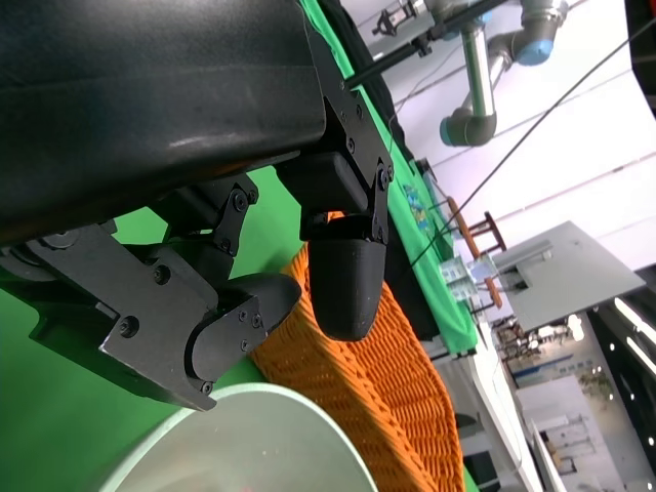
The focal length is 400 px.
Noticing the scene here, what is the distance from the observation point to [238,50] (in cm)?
7.0

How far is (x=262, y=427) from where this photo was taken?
7.94 inches

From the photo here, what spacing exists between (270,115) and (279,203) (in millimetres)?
425

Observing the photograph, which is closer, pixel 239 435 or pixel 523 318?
pixel 239 435

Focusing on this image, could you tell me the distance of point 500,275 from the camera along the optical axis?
144.7 centimetres

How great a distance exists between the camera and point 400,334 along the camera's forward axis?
1.529 feet

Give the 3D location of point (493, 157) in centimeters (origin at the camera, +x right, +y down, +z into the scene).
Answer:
(74.0, -41.7, 185.8)

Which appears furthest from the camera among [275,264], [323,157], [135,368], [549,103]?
[549,103]

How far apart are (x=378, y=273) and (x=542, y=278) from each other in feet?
4.42

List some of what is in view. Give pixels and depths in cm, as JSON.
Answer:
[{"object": "basket", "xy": [368, 401], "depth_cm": 27.7}]

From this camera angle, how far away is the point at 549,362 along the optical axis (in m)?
4.97

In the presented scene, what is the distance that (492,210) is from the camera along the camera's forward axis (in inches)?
73.81

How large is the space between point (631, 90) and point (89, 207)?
7.047ft

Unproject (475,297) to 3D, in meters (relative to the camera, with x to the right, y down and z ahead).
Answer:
(0.375, 0.136, 1.068)

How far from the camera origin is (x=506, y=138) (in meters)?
1.81

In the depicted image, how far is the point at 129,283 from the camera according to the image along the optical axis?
0.08 metres

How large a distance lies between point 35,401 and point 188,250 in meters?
0.13

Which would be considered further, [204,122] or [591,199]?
[591,199]
